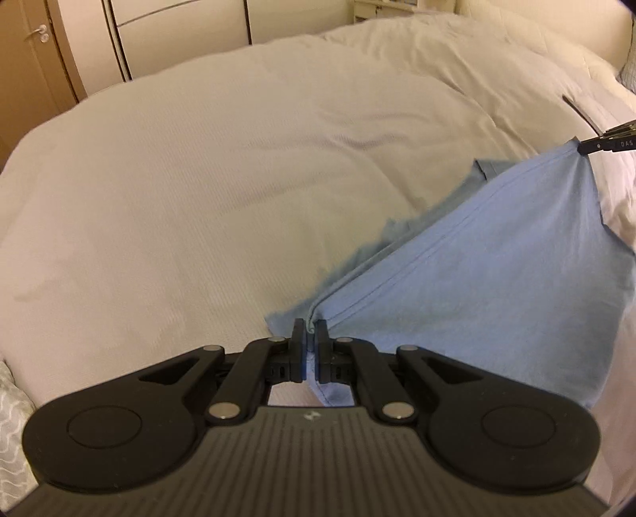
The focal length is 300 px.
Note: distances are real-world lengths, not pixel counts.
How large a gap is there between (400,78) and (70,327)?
720 millimetres

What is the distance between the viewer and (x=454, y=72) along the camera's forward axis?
1.749 ft

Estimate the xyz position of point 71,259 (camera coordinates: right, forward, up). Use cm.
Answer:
(-30.0, 28.2, 0.0)

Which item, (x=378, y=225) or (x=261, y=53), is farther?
(x=261, y=53)

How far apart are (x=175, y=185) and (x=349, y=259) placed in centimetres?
24.7

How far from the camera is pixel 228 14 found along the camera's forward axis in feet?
4.00

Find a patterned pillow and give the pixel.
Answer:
(12, 421)

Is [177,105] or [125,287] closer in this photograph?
[125,287]

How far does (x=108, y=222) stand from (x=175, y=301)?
16.4 cm

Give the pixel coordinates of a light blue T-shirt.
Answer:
(496, 286)

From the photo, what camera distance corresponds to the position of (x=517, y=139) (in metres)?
0.43

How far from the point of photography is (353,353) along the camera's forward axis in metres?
0.09

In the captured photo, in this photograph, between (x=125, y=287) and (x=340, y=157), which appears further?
(x=340, y=157)

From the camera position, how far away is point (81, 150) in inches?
16.67

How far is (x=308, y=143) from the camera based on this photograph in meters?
0.41

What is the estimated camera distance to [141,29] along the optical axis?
1.08 m

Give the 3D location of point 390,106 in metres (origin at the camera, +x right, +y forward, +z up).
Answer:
(0.140, 0.474, 0.275)

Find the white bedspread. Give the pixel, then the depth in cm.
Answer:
[238, 179], 36.1 cm

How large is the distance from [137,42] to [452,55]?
1.63 m

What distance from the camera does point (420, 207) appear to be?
33.8 cm
